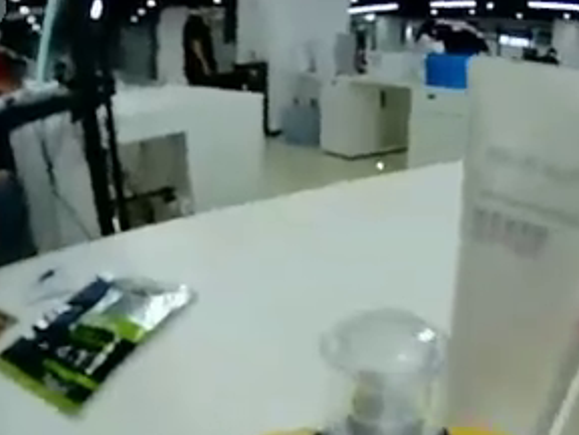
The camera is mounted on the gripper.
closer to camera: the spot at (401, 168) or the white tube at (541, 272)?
The white tube at (541, 272)
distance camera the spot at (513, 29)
4.56 metres
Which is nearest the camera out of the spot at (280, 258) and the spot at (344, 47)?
The spot at (280, 258)
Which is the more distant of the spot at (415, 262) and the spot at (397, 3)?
The spot at (397, 3)
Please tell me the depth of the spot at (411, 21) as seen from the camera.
5.08 metres
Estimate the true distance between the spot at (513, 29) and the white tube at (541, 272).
5.82 metres
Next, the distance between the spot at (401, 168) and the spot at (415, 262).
3.18 metres
